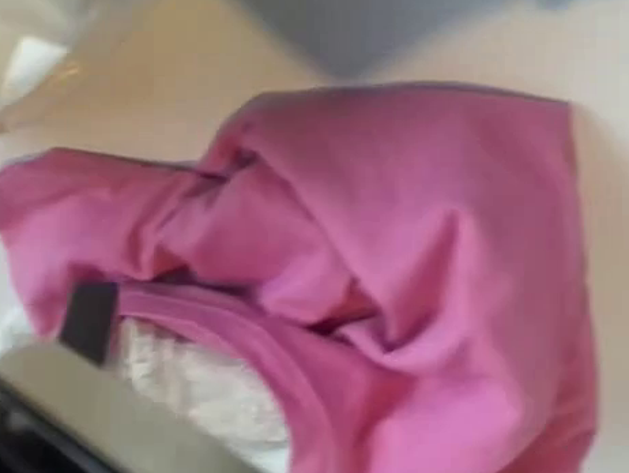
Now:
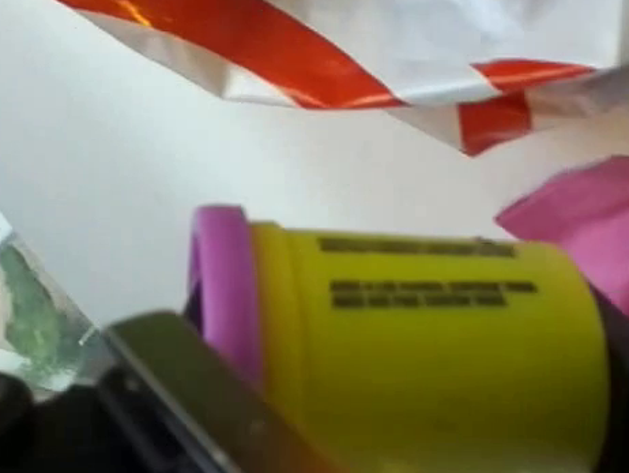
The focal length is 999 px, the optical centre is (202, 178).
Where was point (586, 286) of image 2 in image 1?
moved
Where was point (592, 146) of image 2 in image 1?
[36, 139]
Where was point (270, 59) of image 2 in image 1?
out of view
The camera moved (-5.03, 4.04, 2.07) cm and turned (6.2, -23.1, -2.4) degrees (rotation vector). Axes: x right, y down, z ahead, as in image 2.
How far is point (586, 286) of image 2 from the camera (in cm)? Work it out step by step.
Match in image 1: it moved, so can't triangulate
Estimated depth: about 14.8 cm
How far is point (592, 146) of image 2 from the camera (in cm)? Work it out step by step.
Match in image 1: (36, 139)
Lens distortion: small
Corrected for the turn = (36, 139) rotated by (-6.2, 23.1, 2.4) degrees = (445, 251)
Parallax in x = 445 - 592 = -147 px
Pixels from centre = 445 - 202 = 243 px
Depth = (focal length * move right - pixels from centre * move ahead) / parallax = (999 * (-5.03) - 243 * 2.07) / (-147) = (-5024.97 - 503.01) / (-147) = -5527.98 / (-147) = 37.6 cm
